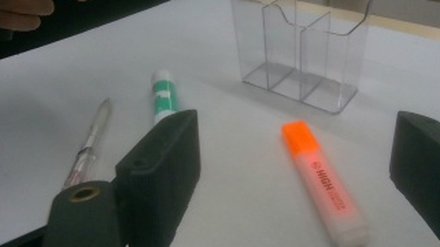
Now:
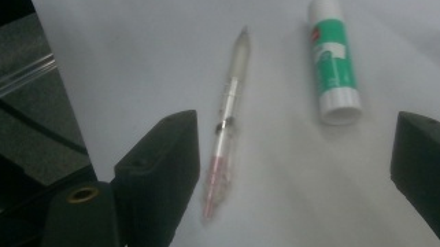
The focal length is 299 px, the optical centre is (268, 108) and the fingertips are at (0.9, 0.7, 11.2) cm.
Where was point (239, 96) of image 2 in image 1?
[99, 137]
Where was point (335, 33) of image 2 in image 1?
[164, 86]
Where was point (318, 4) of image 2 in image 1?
[157, 74]
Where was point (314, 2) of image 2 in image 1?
[154, 73]
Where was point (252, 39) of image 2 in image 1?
[114, 105]
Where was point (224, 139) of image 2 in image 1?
[83, 159]
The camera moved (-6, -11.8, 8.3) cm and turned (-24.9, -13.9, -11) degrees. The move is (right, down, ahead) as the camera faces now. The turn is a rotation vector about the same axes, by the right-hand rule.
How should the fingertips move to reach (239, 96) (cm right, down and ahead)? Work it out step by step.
Match in image 1: (99, 137)
Lens distortion: small
Without the rotation = (99, 137) rotated by (24.9, 13.9, 11) degrees = (187, -19)
Disparity in y = -19 - 96 = -115 px
Pixels from centre = -19 - 108 = -127 px
Depth = (focal length * move down - pixels from centre * move ahead) / disparity = (299 * (-11.8) - (-127) * 8.3) / (-115) = (-3528.2 - (-1054.1)) / (-115) = -2474.1 / (-115) = 21.5 cm
Right of the camera = (x - centre x) * depth / focal length = (239 - 268) * 21.5 / 299 = -2.1 cm
Down from the camera = (y - centre y) * depth / focal length = (96 - 108) * 21.5 / 299 = -0.9 cm
Offset = (right, down, depth) - fingertips = (-2.1, -0.9, 21.5) - (0.9, 0.7, 11.2) = (-3.0, -1.6, 10.3) cm
If I closed now, would that point be between the fingertips? no
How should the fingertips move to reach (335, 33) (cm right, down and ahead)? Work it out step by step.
Match in image 1: (164, 86)
Lens distortion: small
Without the rotation = (164, 86) rotated by (24.9, 13.9, 11) degrees = (252, -68)
Disparity in y = -68 - 33 = -101 px
Pixels from centre = -68 - 108 = -176 px
Depth = (focal length * move down - pixels from centre * move ahead) / disparity = (299 * (-11.8) - (-176) * 8.3) / (-101) = (-3528.2 - (-1460.8)) / (-101) = -2067.4 / (-101) = 20.5 cm
Right of the camera = (x - centre x) * depth / focal length = (335 - 268) * 20.5 / 299 = 4.6 cm
Down from the camera = (y - centre y) * depth / focal length = (33 - 108) * 20.5 / 299 = -5.1 cm
Offset = (right, down, depth) - fingertips = (4.6, -5.1, 20.5) - (0.9, 0.7, 11.2) = (3.7, -5.8, 9.3) cm
If I closed now, would that point be between the fingertips? no
